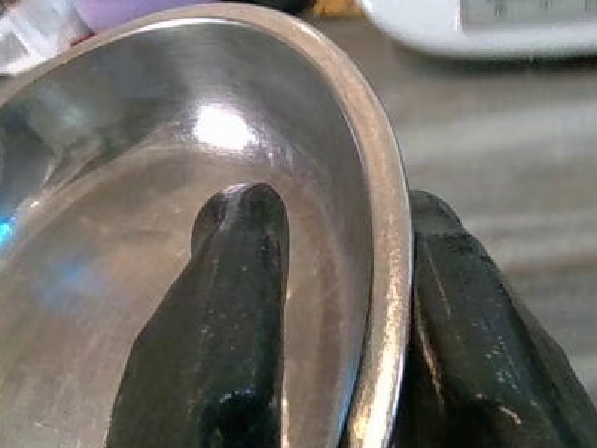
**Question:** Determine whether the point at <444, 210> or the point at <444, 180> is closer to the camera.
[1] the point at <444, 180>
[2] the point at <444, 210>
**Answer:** [2] the point at <444, 210>

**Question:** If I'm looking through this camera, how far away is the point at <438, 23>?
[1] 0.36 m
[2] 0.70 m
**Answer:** [1] 0.36 m

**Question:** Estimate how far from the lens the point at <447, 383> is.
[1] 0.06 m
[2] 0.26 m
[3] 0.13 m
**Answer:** [1] 0.06 m

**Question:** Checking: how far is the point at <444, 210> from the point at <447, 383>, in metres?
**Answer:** 0.03 m

